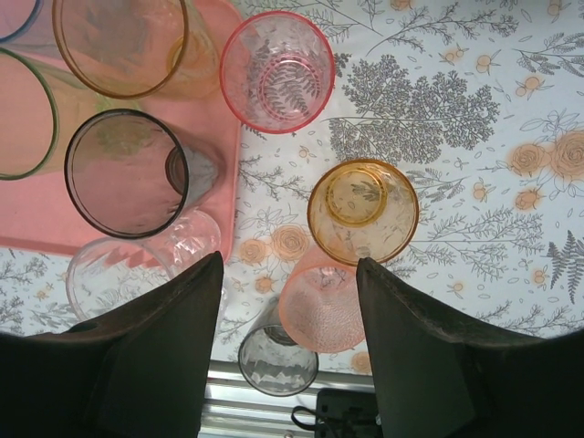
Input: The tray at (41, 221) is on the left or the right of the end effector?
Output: Left
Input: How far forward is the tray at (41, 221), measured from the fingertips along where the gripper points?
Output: 17.0 cm
